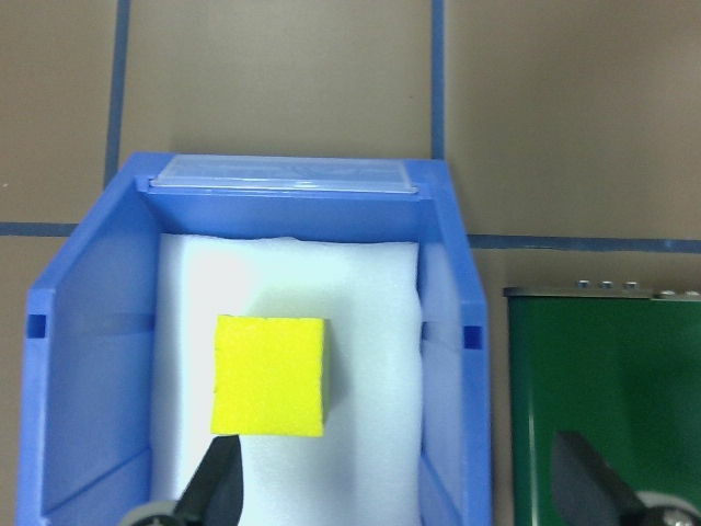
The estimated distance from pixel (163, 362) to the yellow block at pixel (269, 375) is 0.10 meters.
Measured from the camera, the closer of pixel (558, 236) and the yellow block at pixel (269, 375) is the yellow block at pixel (269, 375).
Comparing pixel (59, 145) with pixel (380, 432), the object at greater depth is pixel (59, 145).
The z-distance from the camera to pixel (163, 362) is 0.33 meters.
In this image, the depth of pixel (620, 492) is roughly 0.11 meters.
